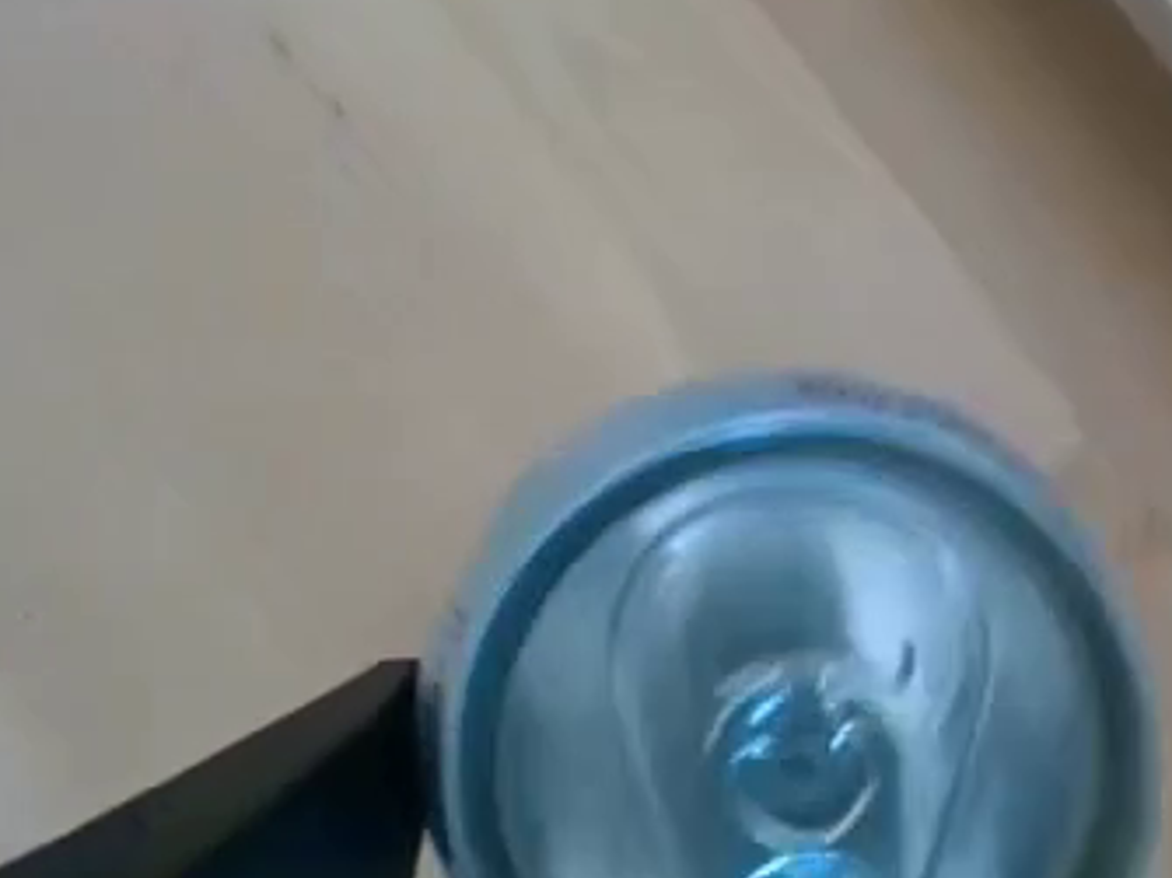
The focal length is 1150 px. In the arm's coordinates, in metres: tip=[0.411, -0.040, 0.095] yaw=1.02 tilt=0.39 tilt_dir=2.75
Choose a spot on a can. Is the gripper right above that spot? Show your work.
Can: pixel (788, 694)
Spot straight below the gripper: (822, 717)
Offset right in the image ≈ -0.003 m
Offset up in the image ≈ 0.004 m
Image right, in the arm's axes = (cos(yaw), sin(yaw)) = (cos(1.02), sin(1.02)) = (0.523, 0.852)
Image up, in the arm's axes = (-sin(yaw), cos(yaw)) = (-0.852, 0.523)
Move = offset right × image right + offset up × image up = -0.003 × (0.523, 0.852) + 0.004 × (-0.852, 0.523) = (-0.005, 0.000) m
New position = tip + move = (0.411, -0.040) + (-0.005, 0.000) = (0.406, -0.040) m
Length of the move = √((-0.005)² + 0.000²) = 0.005 m
Lined up (within 0.02 m)? 0.005 < 0.02, so yes
